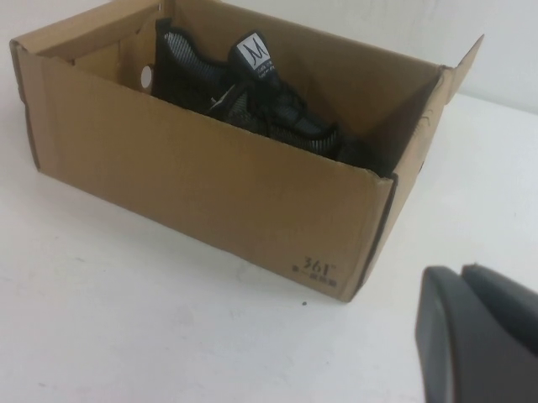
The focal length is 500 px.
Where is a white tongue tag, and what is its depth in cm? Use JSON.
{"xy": [253, 48], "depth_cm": 47.0}
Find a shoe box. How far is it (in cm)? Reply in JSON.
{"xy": [308, 217], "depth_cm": 35.4}
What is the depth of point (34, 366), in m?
0.321
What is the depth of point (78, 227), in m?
0.419
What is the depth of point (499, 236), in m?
0.477
